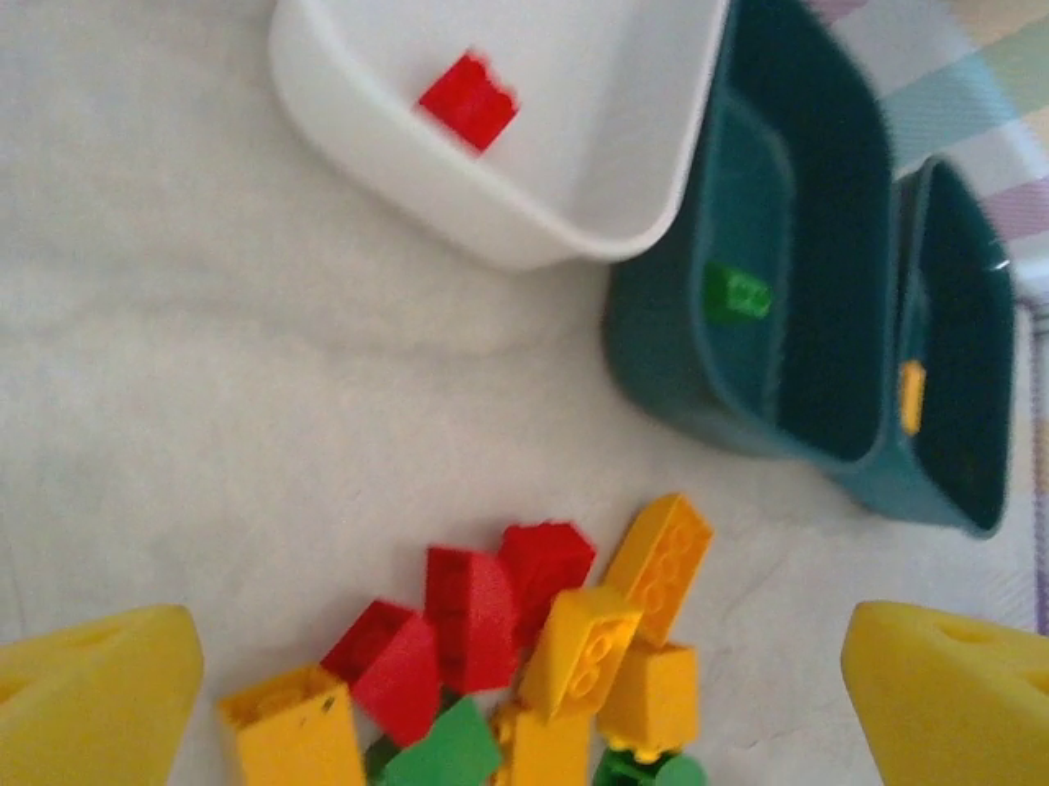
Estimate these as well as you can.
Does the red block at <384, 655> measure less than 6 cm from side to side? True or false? True.
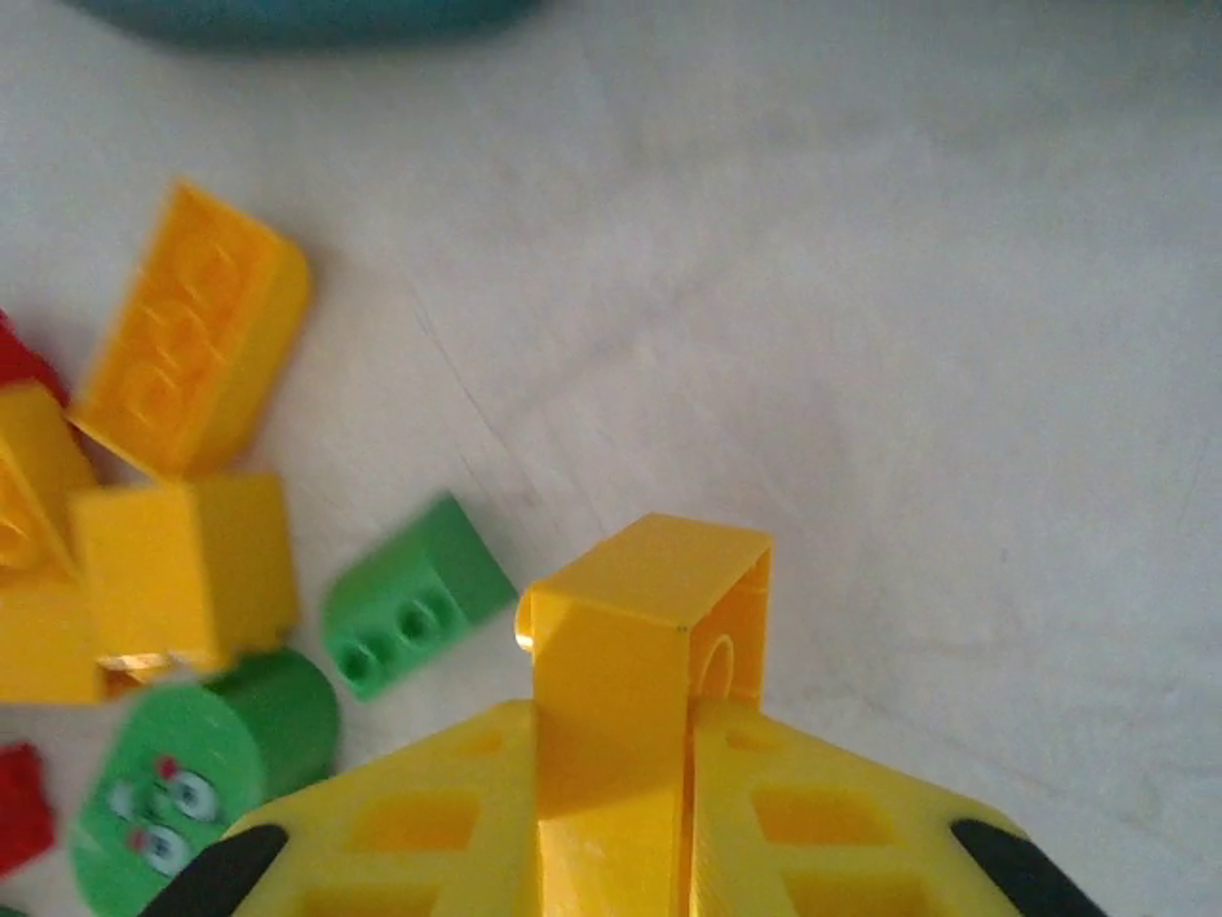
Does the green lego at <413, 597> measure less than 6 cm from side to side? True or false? True.
